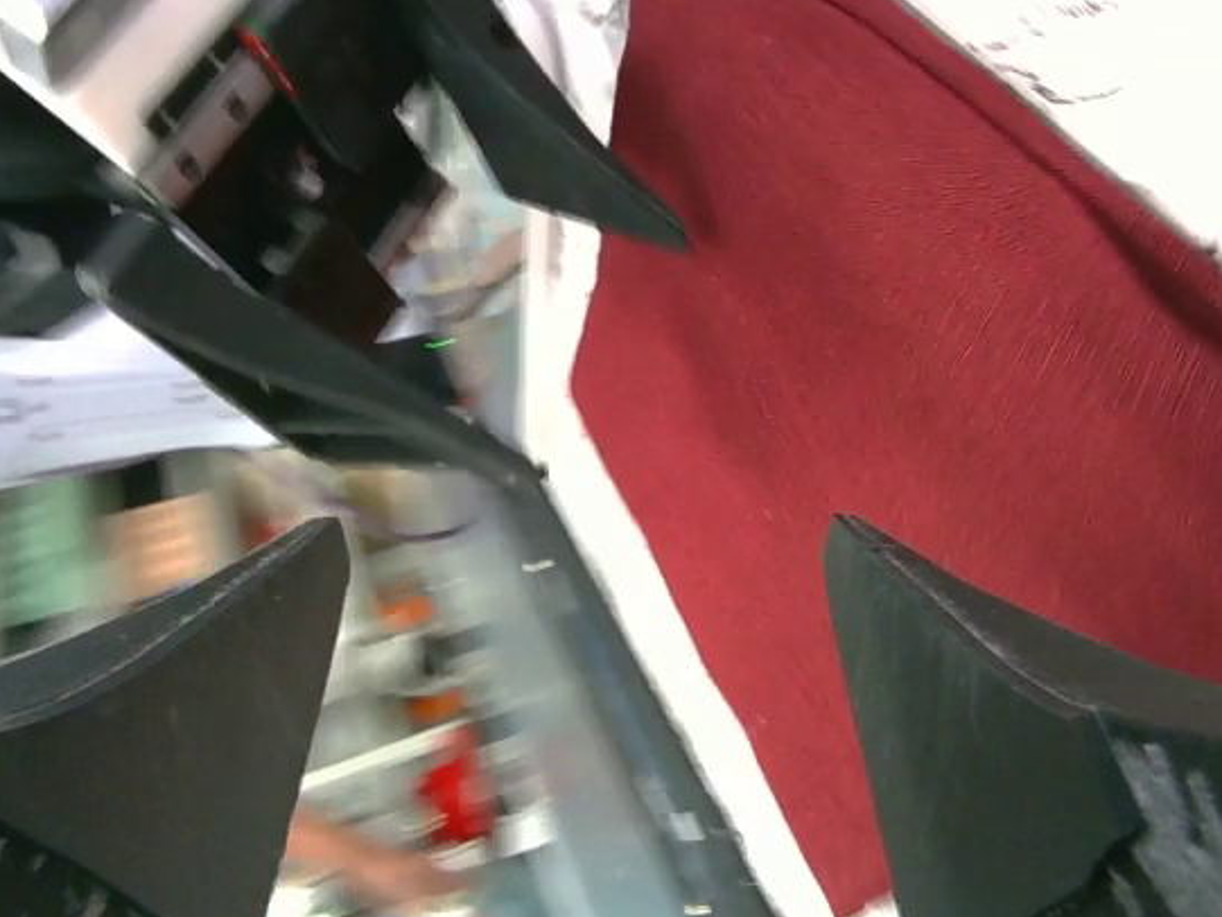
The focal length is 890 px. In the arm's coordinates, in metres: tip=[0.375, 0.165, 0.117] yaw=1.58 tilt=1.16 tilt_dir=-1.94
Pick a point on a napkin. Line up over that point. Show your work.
Napkin: at (952, 348)
Spot straight below the gripper: (1020, 408)
Gap right in the image: about -0.022 m
Gap up in the image: about 0.004 m
Image right, in the arm's axes = (cos(yaw), sin(yaw)) = (cos(1.58), sin(1.58)) = (-0.009, 1.000)
Image up, in the arm's axes = (-sin(yaw), cos(yaw)) = (-1.000, -0.009)
Move = gap right * image right + gap up * image up = -0.022 * (-0.009, 1.000) + 0.004 * (-1.000, -0.009) = (-0.004, -0.022) m
New position = tip + move = (0.375, 0.165) + (-0.004, -0.022) = (0.371, 0.143) m
Distance to move = sqrt((-0.004)^2 + (-0.022)^2) = 0.022 m
Already lined up (within 0.02 m)? 0.022 >= 0.02, so no
